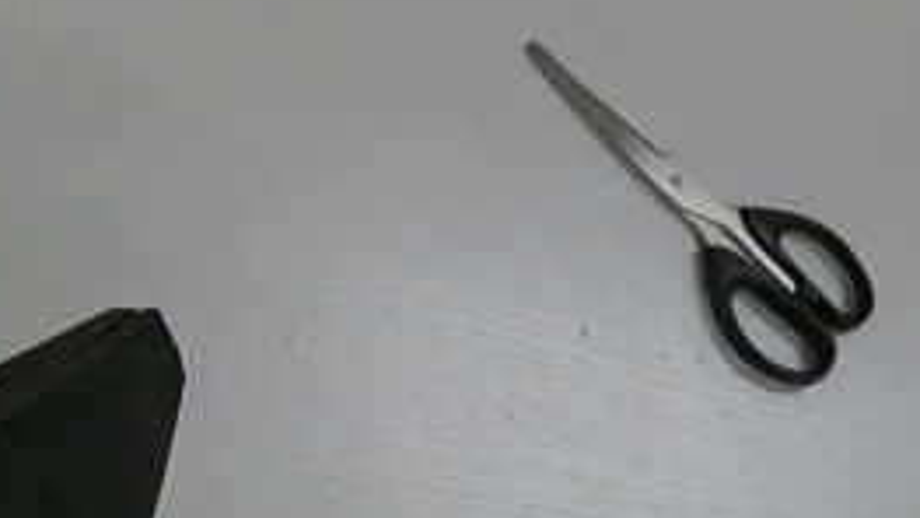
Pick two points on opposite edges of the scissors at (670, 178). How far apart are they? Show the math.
True span ~ 15.2 cm
Edges: (535, 43), (834, 343)
Apparent span = sqrt((834 - 535)**2 + (343 - 43)**2) = 424 px
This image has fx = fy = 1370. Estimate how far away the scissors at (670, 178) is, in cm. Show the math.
Distance = focal length * true span / apparent span = 1370 * 15.2 / 424 = 49.1 cm
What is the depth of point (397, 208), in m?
0.445
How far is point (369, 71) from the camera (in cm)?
46.0
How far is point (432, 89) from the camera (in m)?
0.468
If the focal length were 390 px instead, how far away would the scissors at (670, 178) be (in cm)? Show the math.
Distance = focal length * true span / apparent span = 390 * 15.2 / 424 = 14.0 cm
